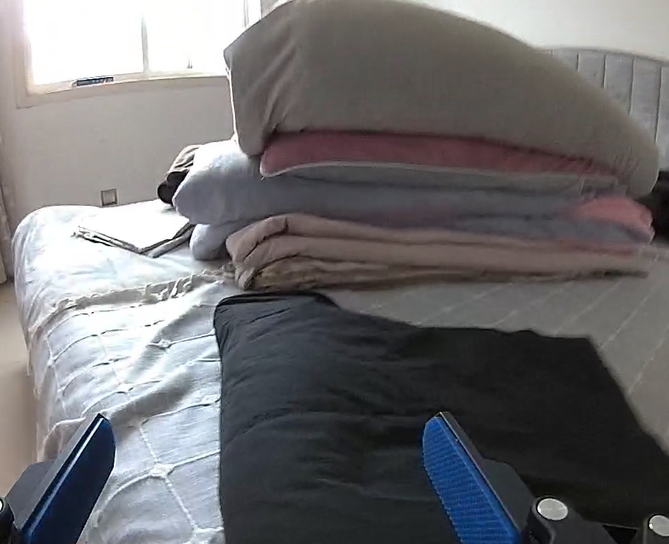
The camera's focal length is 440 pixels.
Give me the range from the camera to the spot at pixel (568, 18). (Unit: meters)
~1.615 meters

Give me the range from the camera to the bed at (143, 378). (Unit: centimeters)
~39.4 centimeters

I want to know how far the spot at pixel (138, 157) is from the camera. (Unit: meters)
~2.048 meters

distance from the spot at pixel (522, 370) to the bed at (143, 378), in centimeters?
~34.5 centimeters

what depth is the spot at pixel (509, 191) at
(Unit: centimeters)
~70.2 centimeters

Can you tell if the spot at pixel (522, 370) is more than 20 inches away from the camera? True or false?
false

